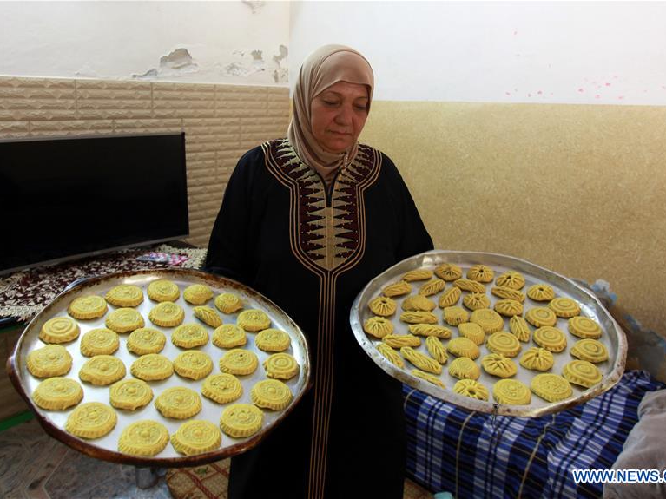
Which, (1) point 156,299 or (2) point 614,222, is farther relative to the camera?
(2) point 614,222

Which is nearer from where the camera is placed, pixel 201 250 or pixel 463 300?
pixel 463 300

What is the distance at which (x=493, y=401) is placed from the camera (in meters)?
1.05

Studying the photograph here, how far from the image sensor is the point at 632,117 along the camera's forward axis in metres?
2.14

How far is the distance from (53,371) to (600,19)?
2.38 meters

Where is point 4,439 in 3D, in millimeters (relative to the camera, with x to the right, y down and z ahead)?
(-1529, 885, 2334)

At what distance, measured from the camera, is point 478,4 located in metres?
2.53

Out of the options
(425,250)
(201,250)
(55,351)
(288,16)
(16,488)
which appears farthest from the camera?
(288,16)

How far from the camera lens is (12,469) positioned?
216 cm

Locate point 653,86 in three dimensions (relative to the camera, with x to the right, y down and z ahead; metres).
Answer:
(1.28, -0.65, 2.08)

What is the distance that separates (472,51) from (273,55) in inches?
52.7

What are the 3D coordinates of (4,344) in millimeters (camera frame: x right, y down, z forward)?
(-1530, 441, 2336)

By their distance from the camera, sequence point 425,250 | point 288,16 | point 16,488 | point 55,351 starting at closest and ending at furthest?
point 55,351 → point 425,250 → point 16,488 → point 288,16

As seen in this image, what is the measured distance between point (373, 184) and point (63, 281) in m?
1.48

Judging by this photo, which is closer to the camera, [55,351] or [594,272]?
[55,351]

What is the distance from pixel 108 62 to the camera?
248 cm

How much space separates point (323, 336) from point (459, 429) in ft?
3.37

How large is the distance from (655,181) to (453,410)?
124cm

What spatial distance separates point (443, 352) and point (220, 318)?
546mm

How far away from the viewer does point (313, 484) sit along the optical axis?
1.32 m

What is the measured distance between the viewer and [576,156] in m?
2.32

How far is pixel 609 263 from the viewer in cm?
228

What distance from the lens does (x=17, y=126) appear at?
219 cm
